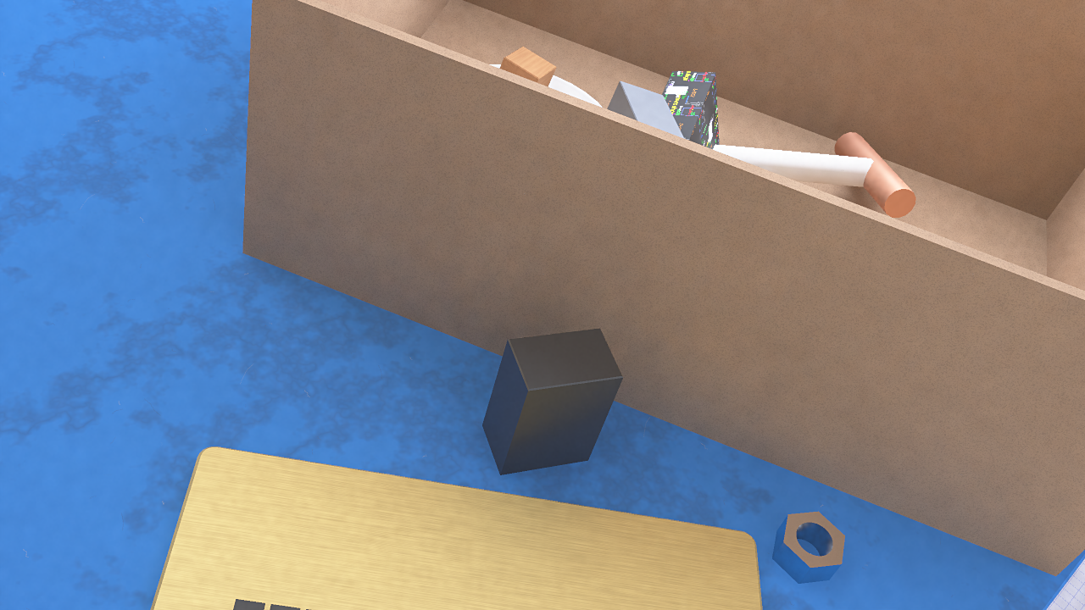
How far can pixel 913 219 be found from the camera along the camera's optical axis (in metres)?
1.002

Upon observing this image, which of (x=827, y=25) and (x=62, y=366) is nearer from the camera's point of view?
(x=62, y=366)

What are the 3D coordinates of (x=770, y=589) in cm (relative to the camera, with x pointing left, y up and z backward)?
(-14.3, -17.7, -71.7)

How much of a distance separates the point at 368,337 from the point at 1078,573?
5.222 ft

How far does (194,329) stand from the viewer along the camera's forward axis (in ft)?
2.485

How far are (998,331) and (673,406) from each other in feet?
0.716

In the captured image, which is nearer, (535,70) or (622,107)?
(622,107)

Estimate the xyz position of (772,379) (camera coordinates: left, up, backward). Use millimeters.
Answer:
(-147, -47, -733)

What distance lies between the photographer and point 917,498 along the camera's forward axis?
2.508 ft

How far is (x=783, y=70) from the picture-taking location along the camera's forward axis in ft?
3.369

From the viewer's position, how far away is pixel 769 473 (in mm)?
780

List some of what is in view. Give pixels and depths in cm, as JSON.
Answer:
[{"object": "box", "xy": [550, 400], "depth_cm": 68.3}]

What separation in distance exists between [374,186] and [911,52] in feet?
1.669

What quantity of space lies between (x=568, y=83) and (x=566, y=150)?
350 mm

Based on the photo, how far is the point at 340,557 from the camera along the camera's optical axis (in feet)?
2.149

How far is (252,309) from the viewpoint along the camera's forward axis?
0.779m

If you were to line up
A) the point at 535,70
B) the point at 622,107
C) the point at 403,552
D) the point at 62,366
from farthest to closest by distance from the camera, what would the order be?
the point at 535,70, the point at 622,107, the point at 62,366, the point at 403,552

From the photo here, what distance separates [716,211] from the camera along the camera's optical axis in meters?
0.659
